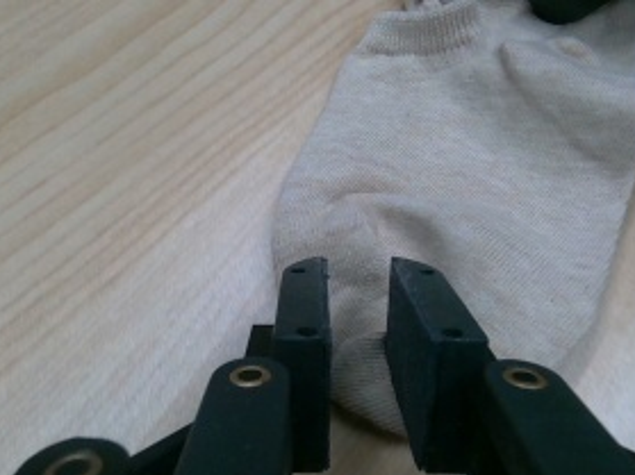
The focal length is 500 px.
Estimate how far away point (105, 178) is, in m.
0.139
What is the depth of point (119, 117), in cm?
15.0
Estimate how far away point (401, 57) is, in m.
0.154
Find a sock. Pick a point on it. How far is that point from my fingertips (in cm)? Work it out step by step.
Where the fingertips would meet: at (351, 305), depth ≈ 11.4 cm
Sock: at (465, 169), depth ≈ 12.5 cm
Ahead = object depth − fingertip depth = 12.5 − 11.4 = 1.1 cm
Right of the fingertips ≈ 3.0 cm
Down from the fingertips ≈ -3.4 cm
Total distance = √(ahead² + right² + down²) = √(1.1² + 3.0² + (-3.4)²) = 4.7 cm
